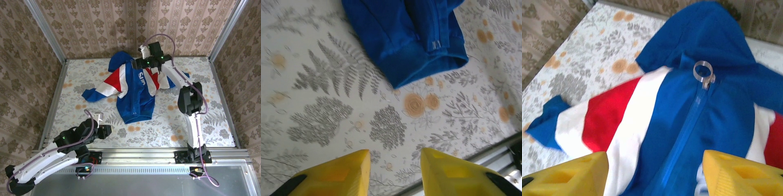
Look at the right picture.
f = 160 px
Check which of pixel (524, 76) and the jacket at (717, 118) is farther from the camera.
pixel (524, 76)
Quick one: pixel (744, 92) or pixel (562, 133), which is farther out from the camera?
pixel (562, 133)
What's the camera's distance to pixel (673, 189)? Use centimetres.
18.7 centimetres
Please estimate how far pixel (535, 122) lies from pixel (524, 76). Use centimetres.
29.1 centimetres
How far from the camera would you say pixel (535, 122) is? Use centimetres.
36.9 centimetres
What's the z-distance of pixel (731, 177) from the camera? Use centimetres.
6.2 centimetres
